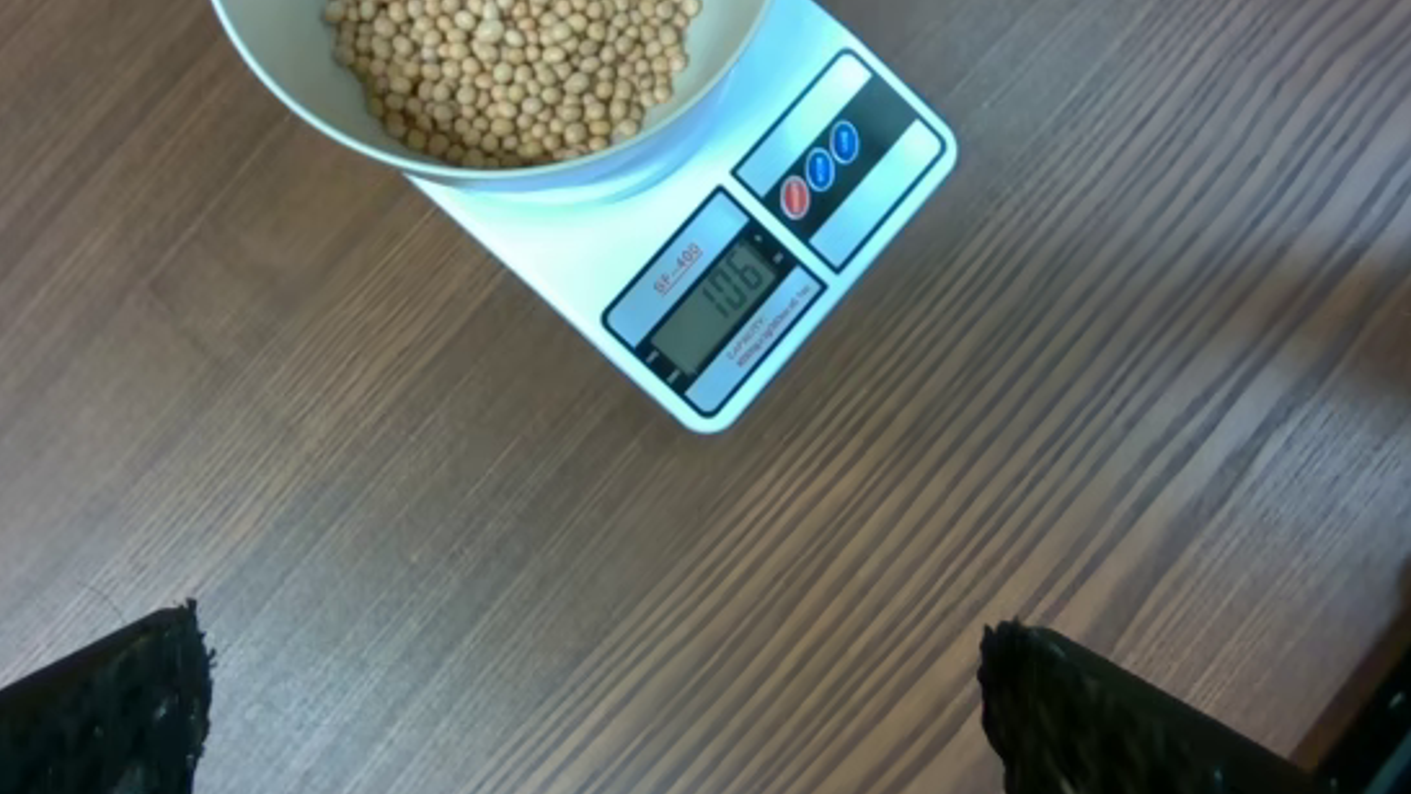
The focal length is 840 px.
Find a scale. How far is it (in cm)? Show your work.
Pixel: (699, 267)
Endpoints: (563, 314), (830, 19)
Apparent span = sqrt((830 - 563)**2 + (314 - 19)**2) = 398 px
Real span ~ 15.0 cm
Distance from the camera = focal length * real span / apparent span = 840 * 15.0 / 398 = 31.7 cm
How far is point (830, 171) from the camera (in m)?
0.31
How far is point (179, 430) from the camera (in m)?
0.32
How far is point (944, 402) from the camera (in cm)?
32.1
